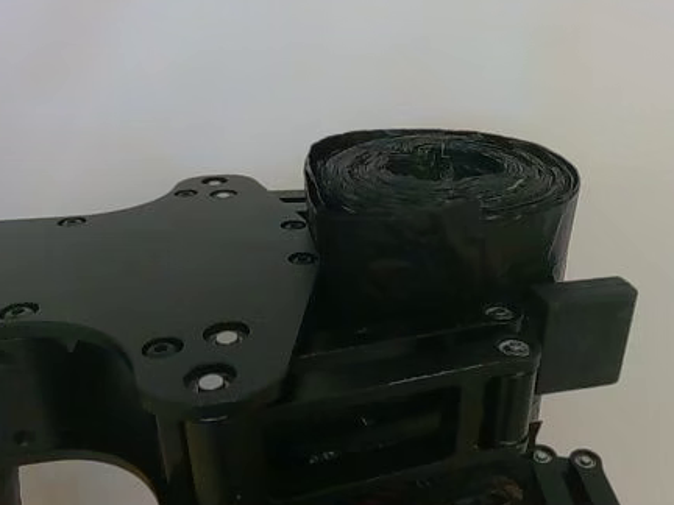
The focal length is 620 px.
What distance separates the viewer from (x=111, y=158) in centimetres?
27.0

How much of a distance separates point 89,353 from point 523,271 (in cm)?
6.5

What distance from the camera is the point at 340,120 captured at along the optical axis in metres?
0.228

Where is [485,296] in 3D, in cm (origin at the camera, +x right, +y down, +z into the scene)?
(2.3, 0.7, 9.2)

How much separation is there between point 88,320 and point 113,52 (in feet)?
0.659

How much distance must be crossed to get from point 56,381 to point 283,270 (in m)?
0.036

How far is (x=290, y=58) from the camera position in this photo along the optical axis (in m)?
0.229

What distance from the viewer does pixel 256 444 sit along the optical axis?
75 mm

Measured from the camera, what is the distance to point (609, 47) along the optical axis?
0.188m

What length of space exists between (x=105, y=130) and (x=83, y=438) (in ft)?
0.658

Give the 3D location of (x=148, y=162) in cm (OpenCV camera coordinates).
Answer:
(-7.7, -3.7, 26.4)

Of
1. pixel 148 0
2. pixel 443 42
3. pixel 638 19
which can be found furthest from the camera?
pixel 148 0

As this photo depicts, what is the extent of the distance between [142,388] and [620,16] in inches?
7.11

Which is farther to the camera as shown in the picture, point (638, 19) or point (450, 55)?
point (450, 55)

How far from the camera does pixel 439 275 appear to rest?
0.290 feet

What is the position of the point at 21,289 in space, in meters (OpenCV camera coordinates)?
(-0.046, 0.005, 0.094)

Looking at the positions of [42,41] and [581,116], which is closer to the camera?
[581,116]

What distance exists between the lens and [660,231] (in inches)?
7.68

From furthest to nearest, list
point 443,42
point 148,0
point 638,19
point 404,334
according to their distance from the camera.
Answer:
point 148,0 > point 443,42 > point 638,19 > point 404,334

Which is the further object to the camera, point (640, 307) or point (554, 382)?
point (640, 307)

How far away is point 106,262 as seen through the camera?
0.103 metres

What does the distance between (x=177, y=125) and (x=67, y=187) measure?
6.4 centimetres

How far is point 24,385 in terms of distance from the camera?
87 millimetres
